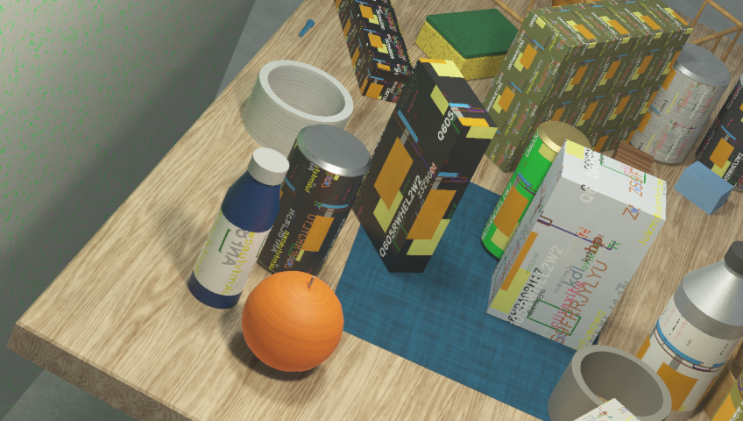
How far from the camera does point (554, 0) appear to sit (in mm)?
2184

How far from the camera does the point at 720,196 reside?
6.545ft

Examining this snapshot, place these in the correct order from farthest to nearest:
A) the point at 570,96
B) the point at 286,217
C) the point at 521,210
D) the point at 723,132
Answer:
the point at 723,132, the point at 570,96, the point at 521,210, the point at 286,217

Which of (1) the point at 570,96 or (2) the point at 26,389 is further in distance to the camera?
(2) the point at 26,389

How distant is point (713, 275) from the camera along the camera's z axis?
5.383ft

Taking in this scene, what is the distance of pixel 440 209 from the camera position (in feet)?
5.530

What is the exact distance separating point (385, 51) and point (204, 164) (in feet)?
0.939

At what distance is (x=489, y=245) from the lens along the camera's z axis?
1.792 metres

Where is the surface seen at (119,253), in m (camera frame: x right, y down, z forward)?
(-0.204, 0.035, 1.595)

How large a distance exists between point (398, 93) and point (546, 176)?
0.275 metres

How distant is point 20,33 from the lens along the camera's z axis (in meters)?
1.586

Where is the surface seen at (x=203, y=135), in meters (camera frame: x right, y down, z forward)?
(-0.151, -0.068, 1.773)

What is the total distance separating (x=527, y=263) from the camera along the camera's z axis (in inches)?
66.51

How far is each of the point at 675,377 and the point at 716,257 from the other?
0.998 ft

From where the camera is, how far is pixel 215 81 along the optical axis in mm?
2565

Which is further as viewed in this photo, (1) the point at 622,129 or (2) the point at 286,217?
(1) the point at 622,129

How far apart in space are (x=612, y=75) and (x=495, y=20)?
0.653 ft
